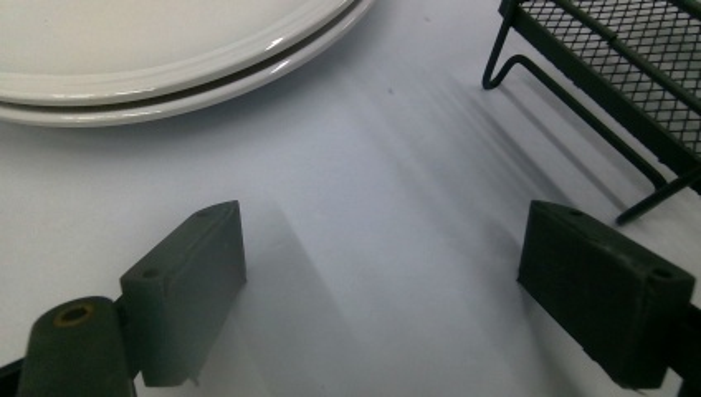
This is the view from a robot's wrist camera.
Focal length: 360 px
**Question:** Looking at this photo, what's the depth of the spot at pixel column 113, row 245 (mm)?
**Answer:** 109 mm

**Question:** What is the distance between the camera and the spot at pixel column 265, row 328 (mm)?
**Answer:** 96 mm

**Question:** Say which is nearer to the lens: the spot at pixel column 515, row 105 or the spot at pixel column 331, row 267.
**Answer:** the spot at pixel column 331, row 267

**Question:** Which is the closer of the two, the spot at pixel column 80, row 128 or the spot at pixel column 352, row 282?
**Answer:** the spot at pixel column 352, row 282

**Question:** distance from camera to the spot at pixel column 414, row 270 (mm)?
**Answer:** 102 mm

